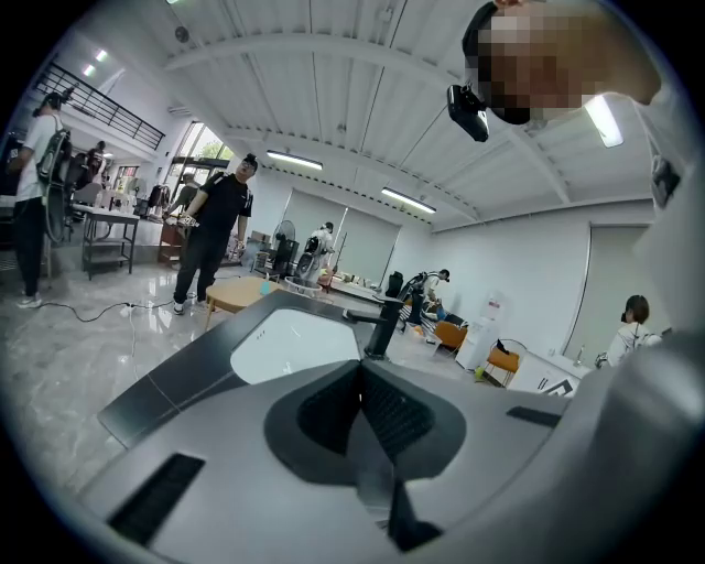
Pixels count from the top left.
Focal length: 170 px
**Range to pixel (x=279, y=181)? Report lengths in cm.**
404

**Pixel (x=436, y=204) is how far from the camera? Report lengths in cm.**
336

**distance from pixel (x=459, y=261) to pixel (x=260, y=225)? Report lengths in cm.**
520

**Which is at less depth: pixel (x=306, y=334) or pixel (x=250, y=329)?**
pixel (x=250, y=329)

